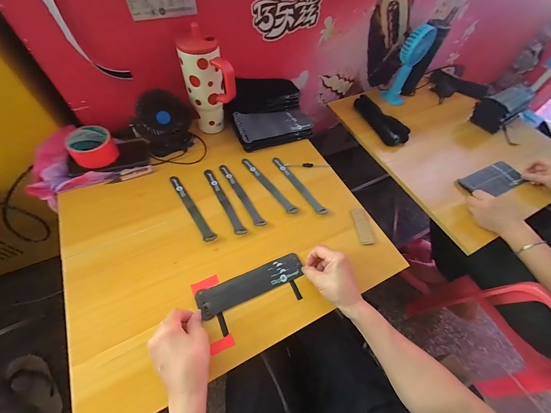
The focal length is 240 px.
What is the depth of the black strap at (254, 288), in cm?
44.9
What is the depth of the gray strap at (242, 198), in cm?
55.2
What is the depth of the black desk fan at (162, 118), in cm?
57.4
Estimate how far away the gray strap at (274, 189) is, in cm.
56.8
